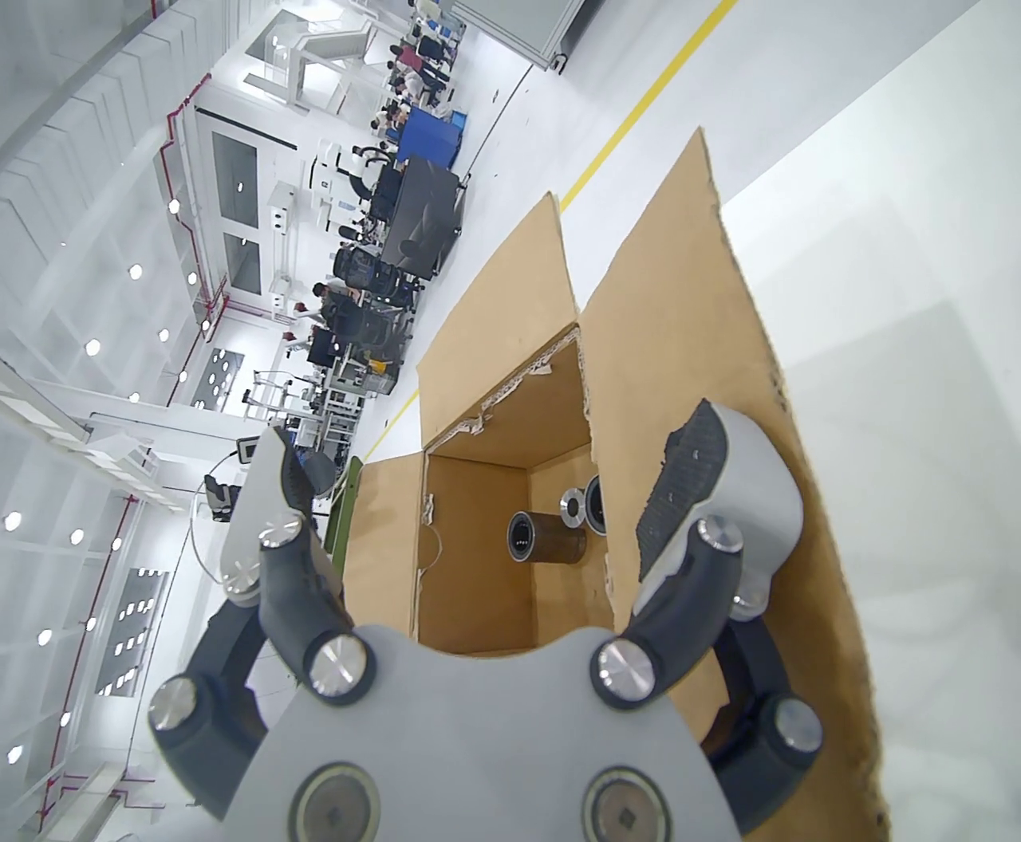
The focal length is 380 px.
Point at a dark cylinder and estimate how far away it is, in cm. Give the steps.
Location: (540, 539)
Opposite edges: (507, 536), (584, 540)
Size in the image = sqrt((584 - 507)^2 + (540 - 536)^2) = 77 px
True size ≈ 8.6 cm
Distance from the camera = focal length * true size / size in the image = 380 * 8.6 / 77 = 42.4 cm
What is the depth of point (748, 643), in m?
0.074
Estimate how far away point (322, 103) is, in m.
5.410
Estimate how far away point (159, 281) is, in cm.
571.9
